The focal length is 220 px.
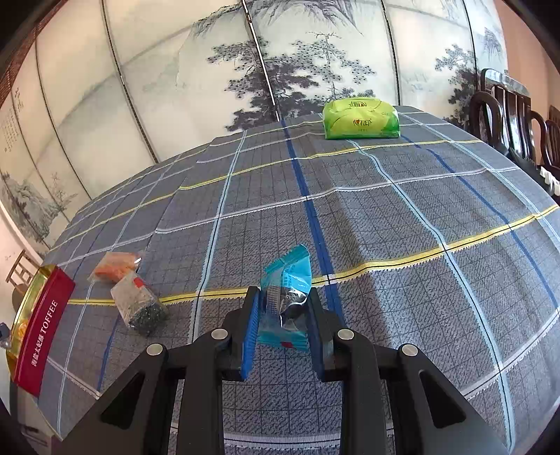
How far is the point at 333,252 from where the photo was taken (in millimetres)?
170

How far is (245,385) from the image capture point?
0.11 m

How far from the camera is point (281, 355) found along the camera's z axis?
0.12 metres

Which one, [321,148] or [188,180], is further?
[188,180]

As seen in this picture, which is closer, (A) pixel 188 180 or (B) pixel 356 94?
(A) pixel 188 180

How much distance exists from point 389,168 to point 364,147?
0.08 meters

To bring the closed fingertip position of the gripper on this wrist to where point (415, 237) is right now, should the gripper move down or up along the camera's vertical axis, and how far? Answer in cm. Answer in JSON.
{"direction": "up", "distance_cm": 3.7}

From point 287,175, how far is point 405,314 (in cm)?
22.4

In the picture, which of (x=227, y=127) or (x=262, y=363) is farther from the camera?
(x=227, y=127)

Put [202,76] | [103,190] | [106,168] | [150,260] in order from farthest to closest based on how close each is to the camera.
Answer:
[103,190] > [106,168] > [202,76] > [150,260]

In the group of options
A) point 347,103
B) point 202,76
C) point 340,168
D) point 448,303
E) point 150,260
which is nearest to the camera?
point 448,303

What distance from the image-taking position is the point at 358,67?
1.768ft

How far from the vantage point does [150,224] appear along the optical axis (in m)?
0.29

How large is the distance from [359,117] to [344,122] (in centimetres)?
3.0

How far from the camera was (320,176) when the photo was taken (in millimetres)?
259

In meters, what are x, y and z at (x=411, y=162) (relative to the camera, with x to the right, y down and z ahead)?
(0.179, -0.102, 0.243)

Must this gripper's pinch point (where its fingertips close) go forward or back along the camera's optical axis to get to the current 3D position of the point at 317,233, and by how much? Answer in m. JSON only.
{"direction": "forward", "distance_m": 0.061}

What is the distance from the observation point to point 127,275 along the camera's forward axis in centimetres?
17.2

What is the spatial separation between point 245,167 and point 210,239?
0.17 m

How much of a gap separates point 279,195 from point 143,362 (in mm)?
222

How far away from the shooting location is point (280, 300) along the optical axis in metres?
0.11

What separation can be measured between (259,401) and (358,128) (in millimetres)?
379

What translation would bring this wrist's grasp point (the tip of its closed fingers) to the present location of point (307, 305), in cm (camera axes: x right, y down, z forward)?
(1.2, -0.4, -3.0)

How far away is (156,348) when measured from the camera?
2.42 inches

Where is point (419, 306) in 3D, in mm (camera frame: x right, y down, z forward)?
(93, 46, 118)

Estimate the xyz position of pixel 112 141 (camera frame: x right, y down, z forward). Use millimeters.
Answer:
(-687, -393, 617)

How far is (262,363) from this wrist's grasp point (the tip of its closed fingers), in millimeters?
46
